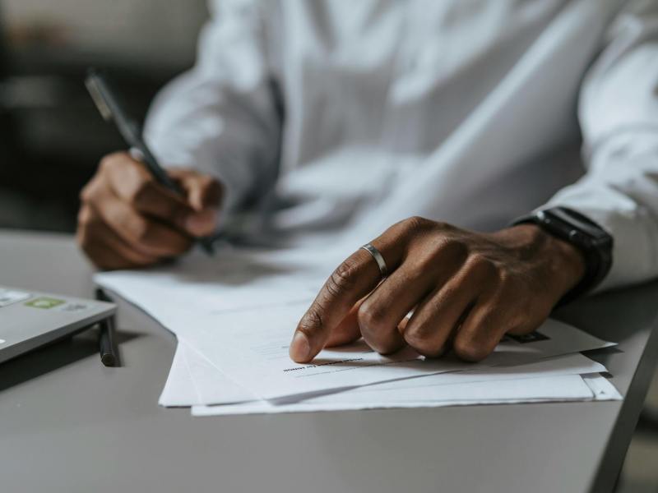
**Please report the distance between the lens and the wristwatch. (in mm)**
545mm.

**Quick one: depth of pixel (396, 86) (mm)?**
791mm.

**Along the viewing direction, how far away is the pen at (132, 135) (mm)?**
641mm.

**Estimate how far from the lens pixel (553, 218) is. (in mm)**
553mm.

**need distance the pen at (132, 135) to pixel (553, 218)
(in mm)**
264mm.

